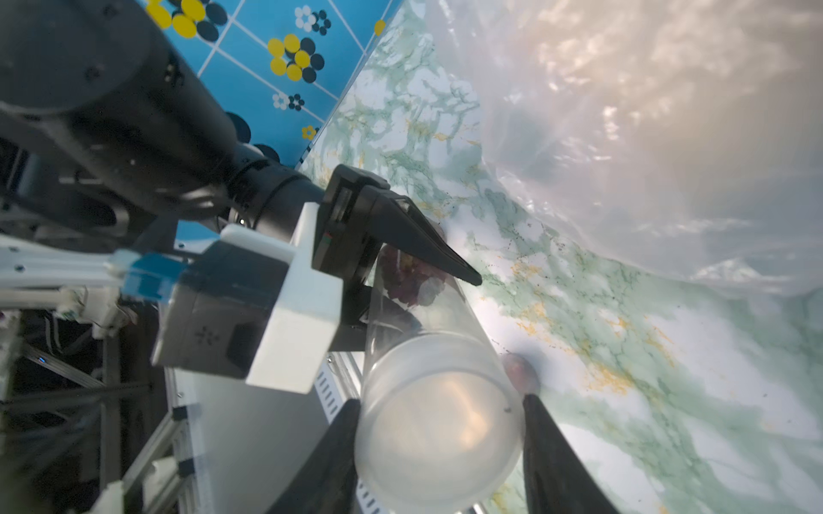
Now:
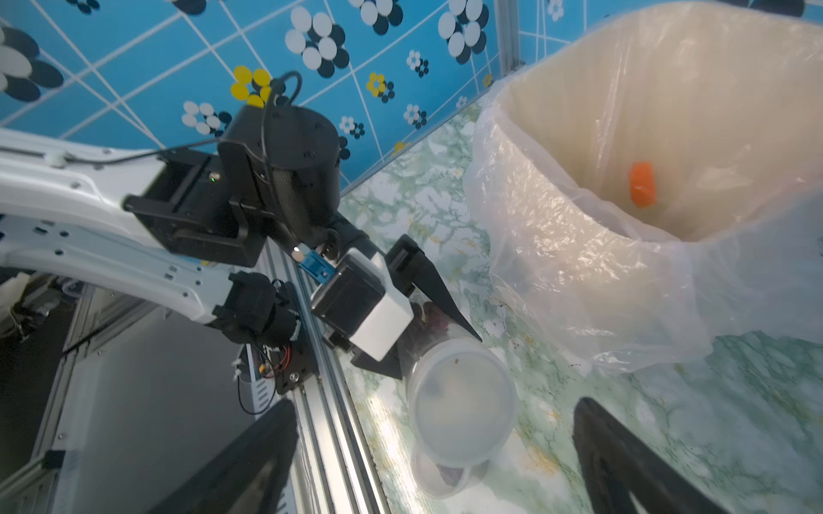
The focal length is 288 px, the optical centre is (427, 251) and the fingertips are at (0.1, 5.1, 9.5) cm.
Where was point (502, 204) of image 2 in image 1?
[472, 15]
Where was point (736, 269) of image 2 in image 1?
out of view
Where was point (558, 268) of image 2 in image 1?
[601, 105]
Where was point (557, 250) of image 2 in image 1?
[595, 59]
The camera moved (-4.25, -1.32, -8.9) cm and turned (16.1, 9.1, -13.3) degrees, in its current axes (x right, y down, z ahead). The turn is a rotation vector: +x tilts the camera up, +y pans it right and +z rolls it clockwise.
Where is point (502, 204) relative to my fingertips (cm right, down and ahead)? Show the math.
Same point in image 1: (472, 15)
Lens distortion: small
With the camera's turn undone = (472, 15) rotated by (-16.1, -9.1, 13.3) degrees = (458, 138)
Shift in y = 138 - 204 = -66 px
Pixels from centre = 138 - 251 = -113 px
Depth = (focal length * move down - pixels from centre * move ahead) / shift = (288 * (-1.32) - (-113) * (-8.9)) / (-66) = (-380.16 - 1005.7) / (-66) = -1385.86 / (-66) = 21.0 cm
Right of the camera = (x - centre x) * depth / focal length = (502 - 427) * 21.0 / 288 = 5.5 cm
Down from the camera = (y - centre y) * depth / focal length = (204 - 251) * 21.0 / 288 = -3.4 cm
From the fingertips = (right, down, depth) - fingertips = (5.5, -3.4, 21.0) - (0.1, 5.1, 9.5) = (5.4, -8.5, 11.5) cm
Between the fingers? no
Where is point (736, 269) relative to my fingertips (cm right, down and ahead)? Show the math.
Same point in image 1: out of view, so can't triangulate
Estimated depth ≈ 15.0 cm
Right of the camera = (x - centre x) * depth / focal length = (736 - 427) * 15.0 / 288 = 16.1 cm
Down from the camera = (y - centre y) * depth / focal length = (269 - 251) * 15.0 / 288 = 0.9 cm
From the fingertips = (right, down, depth) - fingertips = (16.1, 0.9, 15.0) - (0.1, 5.1, 9.5) = (16.0, -4.2, 5.5) cm
Between the fingers? no
